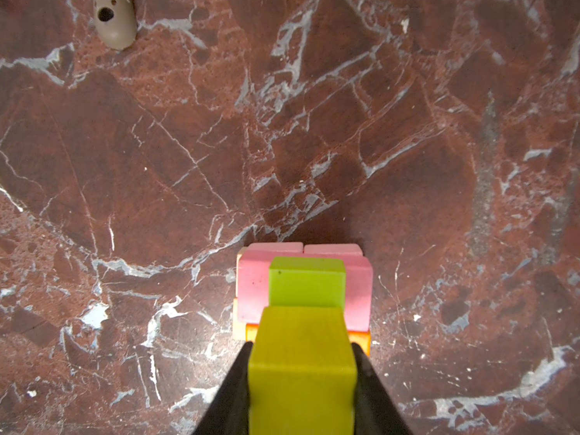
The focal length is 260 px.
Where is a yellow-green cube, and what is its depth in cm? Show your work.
Position in the image: (301, 363)
Edges: (248, 370), (356, 370)
Span in pixels = 356 - 248 = 108 px
Actual span ~ 3.0 cm
Depth = focal length * actual span / span in pixels = 260 * 3.0 / 108 = 7.2 cm
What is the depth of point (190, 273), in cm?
16.7
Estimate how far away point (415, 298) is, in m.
0.161
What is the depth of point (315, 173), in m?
0.154
